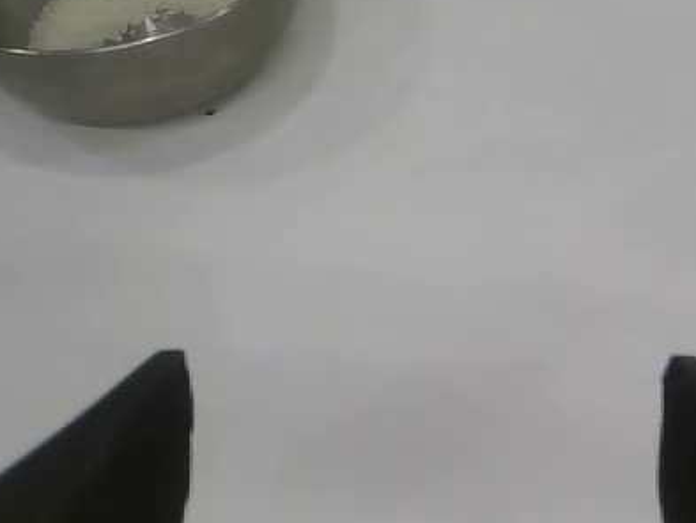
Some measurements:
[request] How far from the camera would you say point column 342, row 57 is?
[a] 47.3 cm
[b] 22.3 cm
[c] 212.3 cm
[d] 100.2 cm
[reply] [a] 47.3 cm
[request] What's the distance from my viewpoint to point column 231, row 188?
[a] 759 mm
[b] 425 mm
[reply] [b] 425 mm
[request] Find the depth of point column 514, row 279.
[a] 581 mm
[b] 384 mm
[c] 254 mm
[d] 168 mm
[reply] [b] 384 mm
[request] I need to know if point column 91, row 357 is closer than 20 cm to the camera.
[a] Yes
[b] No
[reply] [b] No
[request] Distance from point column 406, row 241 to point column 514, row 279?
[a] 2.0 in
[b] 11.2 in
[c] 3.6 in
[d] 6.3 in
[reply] [a] 2.0 in
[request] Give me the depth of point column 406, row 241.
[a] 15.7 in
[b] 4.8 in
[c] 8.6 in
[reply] [a] 15.7 in
